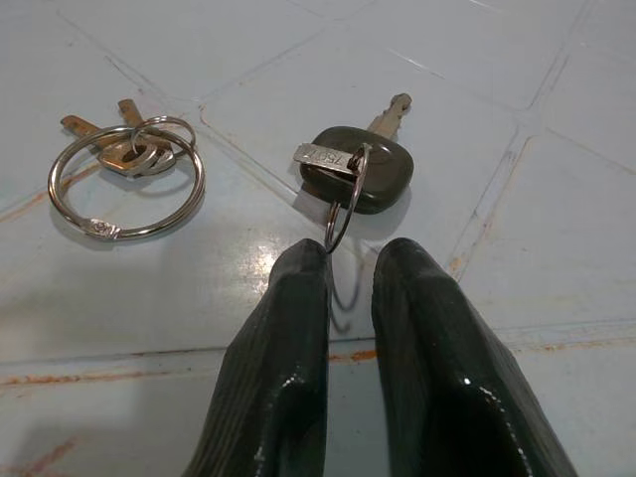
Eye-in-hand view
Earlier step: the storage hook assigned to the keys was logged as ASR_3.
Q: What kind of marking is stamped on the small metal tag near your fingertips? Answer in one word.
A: Numbers
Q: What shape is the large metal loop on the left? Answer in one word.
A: Round
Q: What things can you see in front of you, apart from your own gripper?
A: Two sets of keys on rings, on a tiled surface
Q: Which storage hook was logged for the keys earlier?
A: Hook ASR_3
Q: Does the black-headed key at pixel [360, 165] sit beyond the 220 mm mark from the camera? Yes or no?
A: no
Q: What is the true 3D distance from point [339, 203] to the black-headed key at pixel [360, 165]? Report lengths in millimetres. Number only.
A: 13
